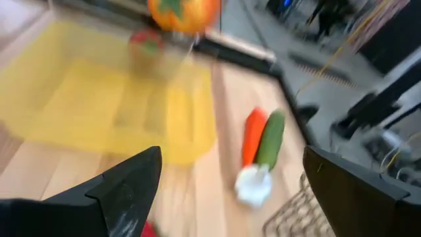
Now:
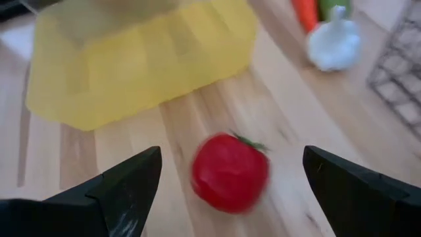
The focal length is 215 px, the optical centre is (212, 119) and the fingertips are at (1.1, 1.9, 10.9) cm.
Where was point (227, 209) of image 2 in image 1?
out of view
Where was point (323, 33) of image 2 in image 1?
[252, 175]
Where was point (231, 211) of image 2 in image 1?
out of view
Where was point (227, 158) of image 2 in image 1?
out of view
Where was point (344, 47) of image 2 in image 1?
[259, 192]
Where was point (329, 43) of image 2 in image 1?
[252, 183]
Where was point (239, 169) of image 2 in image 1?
out of view
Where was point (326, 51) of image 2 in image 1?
[248, 187]
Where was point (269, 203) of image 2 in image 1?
out of view
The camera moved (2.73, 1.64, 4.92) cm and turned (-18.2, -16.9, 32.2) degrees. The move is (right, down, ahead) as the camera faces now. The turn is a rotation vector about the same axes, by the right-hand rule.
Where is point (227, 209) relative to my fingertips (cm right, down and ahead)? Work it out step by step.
Same point in image 1: out of view, so can't triangulate
Depth by eye ≈ 16.5 cm
Right of the camera = (x − centre x) × depth / focal length = (227 − 212) × 16.5 / 215 = 1.2 cm
Down from the camera = (y − centre y) × depth / focal length = (209 − 119) × 16.5 / 215 = 6.9 cm
Offset = (right, down, depth) − fingertips = (1.2, 6.9, 16.5) − (1.1, 1.9, 10.9) = (0.1, 5.0, 5.6) cm
Is that point where the fingertips would close? no
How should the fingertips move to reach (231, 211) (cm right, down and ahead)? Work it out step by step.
Same point in image 1: out of view, so can't triangulate
Depth by eye ≈ 16.7 cm
Right of the camera = (x − centre x) × depth / focal length = (231 − 212) × 16.7 / 215 = 1.5 cm
Down from the camera = (y − centre y) × depth / focal length = (211 − 119) × 16.7 / 215 = 7.1 cm
Offset = (right, down, depth) − fingertips = (1.5, 7.1, 16.7) − (1.1, 1.9, 10.9) = (0.4, 5.2, 5.8) cm
Is that point where the fingertips would close? no
